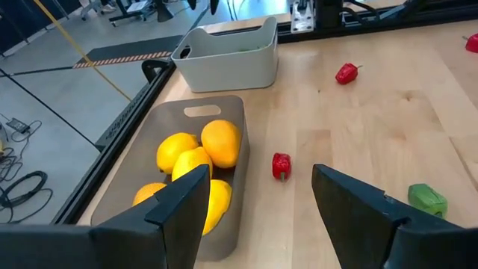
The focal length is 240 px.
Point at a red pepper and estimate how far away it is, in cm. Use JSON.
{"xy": [281, 160], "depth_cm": 30.5}
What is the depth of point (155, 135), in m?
0.35
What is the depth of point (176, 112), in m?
0.36
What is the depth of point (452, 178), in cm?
26.8
